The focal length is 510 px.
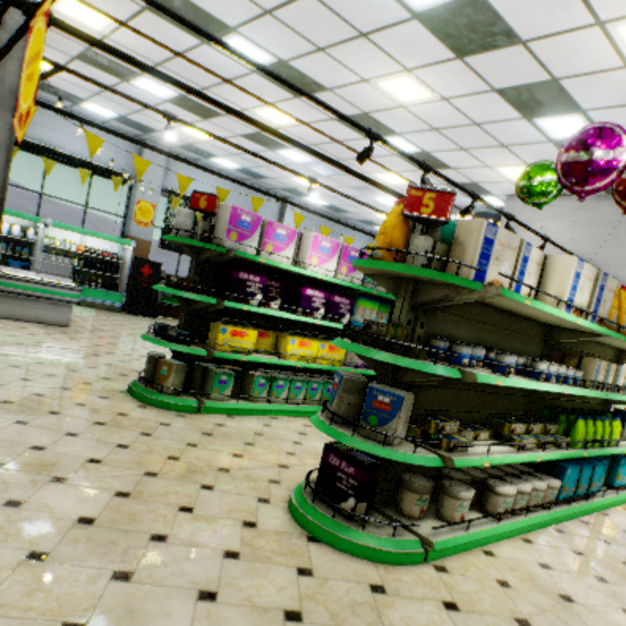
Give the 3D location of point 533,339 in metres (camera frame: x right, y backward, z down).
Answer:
(2.18, -4.80, 0.27)

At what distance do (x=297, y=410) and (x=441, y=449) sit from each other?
11.8 feet

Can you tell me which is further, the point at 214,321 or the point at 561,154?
the point at 214,321

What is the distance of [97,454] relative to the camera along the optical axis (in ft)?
13.4

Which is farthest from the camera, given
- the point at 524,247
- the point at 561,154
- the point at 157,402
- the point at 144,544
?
the point at 157,402

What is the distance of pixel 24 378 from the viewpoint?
5.94m

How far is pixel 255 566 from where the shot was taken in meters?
2.83

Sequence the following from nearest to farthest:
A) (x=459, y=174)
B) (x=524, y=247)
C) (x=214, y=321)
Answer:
(x=524, y=247), (x=214, y=321), (x=459, y=174)

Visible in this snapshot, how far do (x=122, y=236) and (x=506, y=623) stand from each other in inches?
606

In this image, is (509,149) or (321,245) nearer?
(321,245)

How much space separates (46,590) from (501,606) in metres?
2.50

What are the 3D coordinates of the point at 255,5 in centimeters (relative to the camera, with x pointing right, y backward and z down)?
(-68, -690, -381)

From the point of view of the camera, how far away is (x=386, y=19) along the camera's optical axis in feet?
20.8

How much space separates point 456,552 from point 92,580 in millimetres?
2388

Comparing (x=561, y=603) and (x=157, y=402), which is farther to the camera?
(x=157, y=402)

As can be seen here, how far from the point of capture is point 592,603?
309 cm

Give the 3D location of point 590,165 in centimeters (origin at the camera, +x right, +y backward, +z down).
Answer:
(271, -486, -142)

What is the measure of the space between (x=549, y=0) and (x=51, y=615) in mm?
6385

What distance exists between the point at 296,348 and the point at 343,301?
982mm

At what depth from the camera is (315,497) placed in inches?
144

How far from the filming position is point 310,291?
6.72 metres

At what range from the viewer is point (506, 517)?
156 inches

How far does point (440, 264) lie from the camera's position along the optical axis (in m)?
3.71
